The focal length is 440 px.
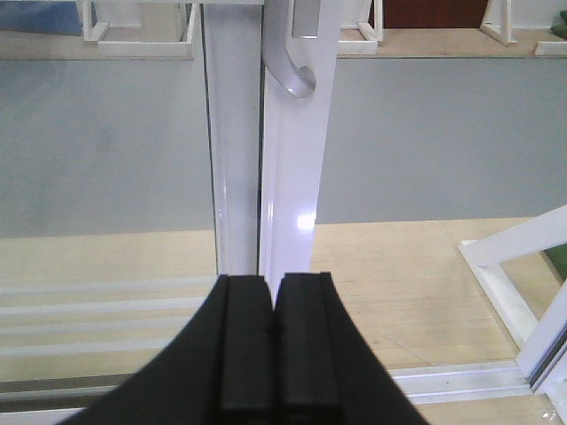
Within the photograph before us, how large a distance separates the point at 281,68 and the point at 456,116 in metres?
1.91

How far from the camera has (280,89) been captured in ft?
1.59

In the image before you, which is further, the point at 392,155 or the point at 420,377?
the point at 392,155

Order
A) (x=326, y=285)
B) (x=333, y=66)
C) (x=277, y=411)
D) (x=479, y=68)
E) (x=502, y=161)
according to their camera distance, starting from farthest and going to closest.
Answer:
(x=479, y=68) → (x=502, y=161) → (x=333, y=66) → (x=326, y=285) → (x=277, y=411)

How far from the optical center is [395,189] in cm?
164.7

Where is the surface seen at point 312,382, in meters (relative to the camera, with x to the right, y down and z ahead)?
(0.006, 0.032, 0.074)

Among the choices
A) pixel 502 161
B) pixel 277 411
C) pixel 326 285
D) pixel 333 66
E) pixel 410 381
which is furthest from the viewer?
pixel 502 161

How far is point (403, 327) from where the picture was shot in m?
1.11

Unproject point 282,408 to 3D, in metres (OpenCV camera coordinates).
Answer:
(0.001, 0.035, 0.071)

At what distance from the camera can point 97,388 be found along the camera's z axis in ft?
2.96

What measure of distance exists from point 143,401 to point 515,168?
1.99m

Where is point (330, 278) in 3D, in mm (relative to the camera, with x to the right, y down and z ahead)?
(13, 21, 108)

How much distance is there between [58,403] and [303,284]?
1003 mm

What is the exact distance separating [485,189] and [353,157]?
1.665 feet

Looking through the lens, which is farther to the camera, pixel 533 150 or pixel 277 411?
pixel 533 150

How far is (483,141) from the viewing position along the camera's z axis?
6.380 feet

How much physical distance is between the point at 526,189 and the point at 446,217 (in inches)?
16.14

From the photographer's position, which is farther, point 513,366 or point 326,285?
point 513,366

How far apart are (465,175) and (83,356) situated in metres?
1.47

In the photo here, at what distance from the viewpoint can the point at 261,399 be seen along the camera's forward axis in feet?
0.23

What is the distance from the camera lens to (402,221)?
4.676ft

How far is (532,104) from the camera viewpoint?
2.25 m

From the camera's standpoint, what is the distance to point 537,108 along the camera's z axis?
7.307 feet
